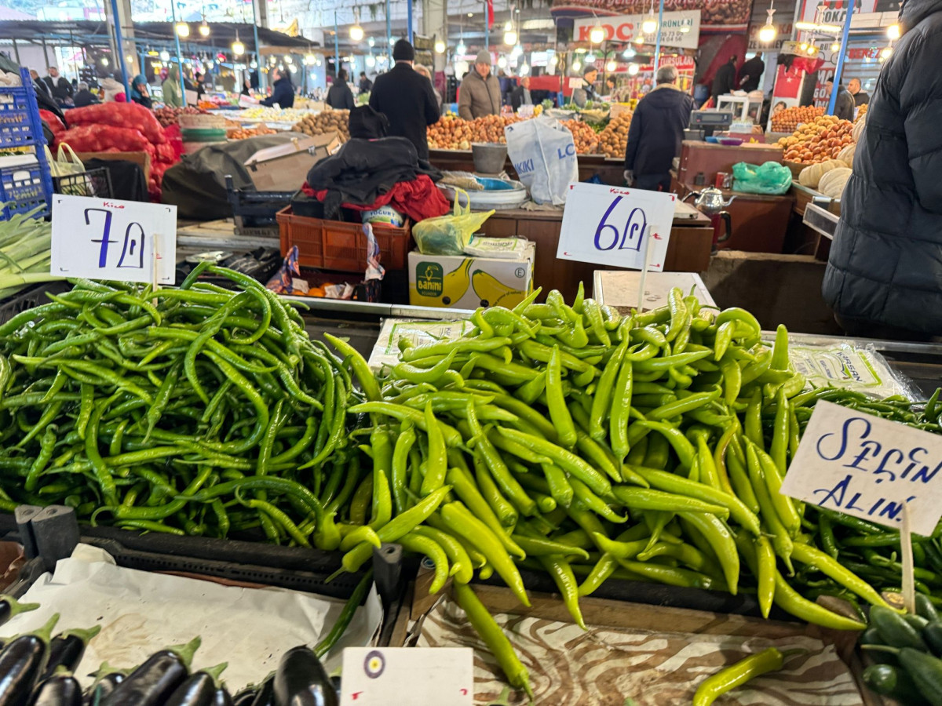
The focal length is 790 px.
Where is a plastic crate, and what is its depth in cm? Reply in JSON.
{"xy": [341, 243], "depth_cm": 307.9}
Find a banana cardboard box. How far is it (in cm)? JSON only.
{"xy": [469, 279], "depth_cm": 300.3}
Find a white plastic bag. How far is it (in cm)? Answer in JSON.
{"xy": [542, 158], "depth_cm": 348.4}
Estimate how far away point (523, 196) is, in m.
3.506
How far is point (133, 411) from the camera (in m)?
1.558
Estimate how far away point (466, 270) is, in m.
2.983
